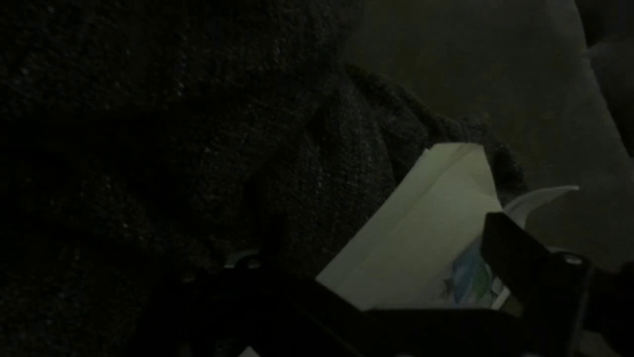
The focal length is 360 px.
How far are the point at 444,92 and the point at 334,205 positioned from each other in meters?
0.20

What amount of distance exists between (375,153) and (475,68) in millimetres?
204

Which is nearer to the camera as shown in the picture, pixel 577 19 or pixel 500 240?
pixel 500 240

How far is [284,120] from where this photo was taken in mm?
201

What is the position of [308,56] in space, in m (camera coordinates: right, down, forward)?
(-0.006, -0.065, 0.192)

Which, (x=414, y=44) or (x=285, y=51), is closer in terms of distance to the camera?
(x=285, y=51)

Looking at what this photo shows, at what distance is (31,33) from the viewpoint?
0.397 feet

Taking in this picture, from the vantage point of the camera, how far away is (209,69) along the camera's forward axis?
0.17 m

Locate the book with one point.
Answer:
[411,243]

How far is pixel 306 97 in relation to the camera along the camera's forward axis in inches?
8.20

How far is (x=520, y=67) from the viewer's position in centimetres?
39.9

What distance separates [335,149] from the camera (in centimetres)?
23.0

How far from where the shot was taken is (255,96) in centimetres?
18.8

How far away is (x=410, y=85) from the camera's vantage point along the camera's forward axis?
33.8cm

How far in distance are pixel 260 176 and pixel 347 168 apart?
0.06m

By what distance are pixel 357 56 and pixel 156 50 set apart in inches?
8.07

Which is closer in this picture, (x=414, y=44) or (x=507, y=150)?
(x=507, y=150)

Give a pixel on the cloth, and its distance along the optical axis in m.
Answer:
[198, 149], 0.176 m

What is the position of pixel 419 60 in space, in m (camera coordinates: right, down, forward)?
(0.096, -0.116, 0.351)
